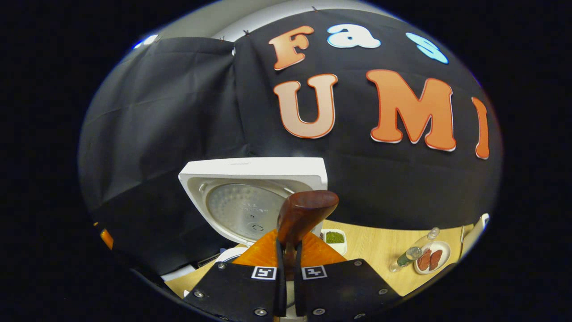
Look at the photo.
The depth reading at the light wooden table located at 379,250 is 0.343 metres.
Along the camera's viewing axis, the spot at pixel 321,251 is 0.089 metres out.
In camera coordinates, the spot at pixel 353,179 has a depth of 0.556 metres.
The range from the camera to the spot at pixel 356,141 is 0.488 metres.
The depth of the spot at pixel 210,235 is 0.692 metres.
